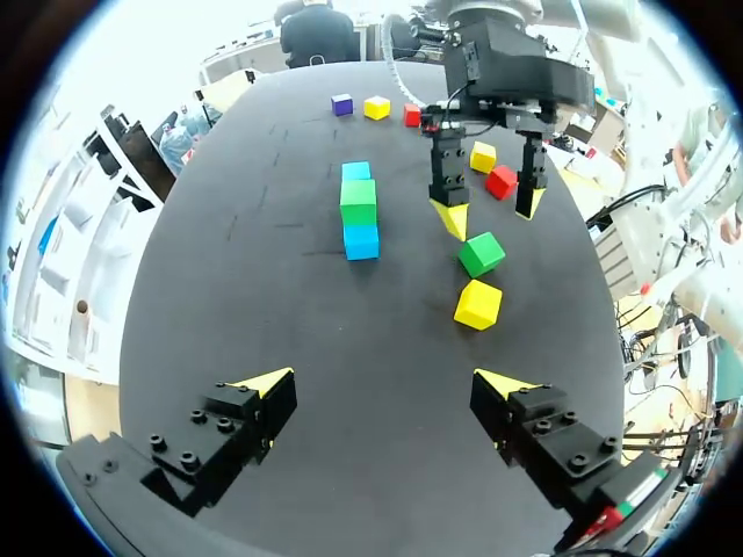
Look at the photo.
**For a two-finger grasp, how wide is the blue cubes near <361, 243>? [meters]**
roughly 0.031 m

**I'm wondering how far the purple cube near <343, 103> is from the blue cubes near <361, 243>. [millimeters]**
roughly 291 mm

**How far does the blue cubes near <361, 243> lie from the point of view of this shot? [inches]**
roughly 8.4 in

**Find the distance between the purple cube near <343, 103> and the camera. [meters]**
roughly 0.324 m

